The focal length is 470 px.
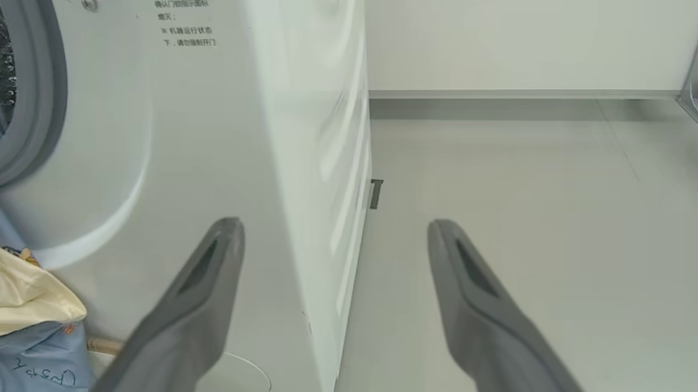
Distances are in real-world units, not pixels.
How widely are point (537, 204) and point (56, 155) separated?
28.58 inches

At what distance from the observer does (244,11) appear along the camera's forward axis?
24.5 cm

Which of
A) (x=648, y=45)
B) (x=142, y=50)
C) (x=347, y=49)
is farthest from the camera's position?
(x=648, y=45)

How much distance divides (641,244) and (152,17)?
2.436ft

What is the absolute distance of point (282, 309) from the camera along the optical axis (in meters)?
0.386

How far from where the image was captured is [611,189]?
0.853 m

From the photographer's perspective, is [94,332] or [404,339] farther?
[404,339]

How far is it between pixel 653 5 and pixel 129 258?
0.981 meters

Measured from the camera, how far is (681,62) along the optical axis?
95.8 centimetres

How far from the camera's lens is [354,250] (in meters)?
0.664

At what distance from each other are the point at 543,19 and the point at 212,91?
83.8 cm

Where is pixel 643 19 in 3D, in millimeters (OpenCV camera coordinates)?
(537, -321, 916)

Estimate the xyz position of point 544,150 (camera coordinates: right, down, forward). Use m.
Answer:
(0.385, -0.088, 0.975)

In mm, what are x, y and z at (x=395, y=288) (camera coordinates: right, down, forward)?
(66, 135, 679)

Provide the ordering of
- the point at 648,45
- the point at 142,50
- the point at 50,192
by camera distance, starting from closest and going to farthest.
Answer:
the point at 142,50 → the point at 50,192 → the point at 648,45

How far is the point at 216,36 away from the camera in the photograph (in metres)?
0.251

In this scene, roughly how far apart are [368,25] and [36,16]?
2.475ft

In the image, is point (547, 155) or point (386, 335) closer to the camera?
point (386, 335)

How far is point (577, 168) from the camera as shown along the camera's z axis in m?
0.913

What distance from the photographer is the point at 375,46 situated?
0.979 meters

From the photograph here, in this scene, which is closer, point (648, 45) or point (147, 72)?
point (147, 72)

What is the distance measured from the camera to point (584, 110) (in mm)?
1115

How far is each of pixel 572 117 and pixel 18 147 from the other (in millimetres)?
1059
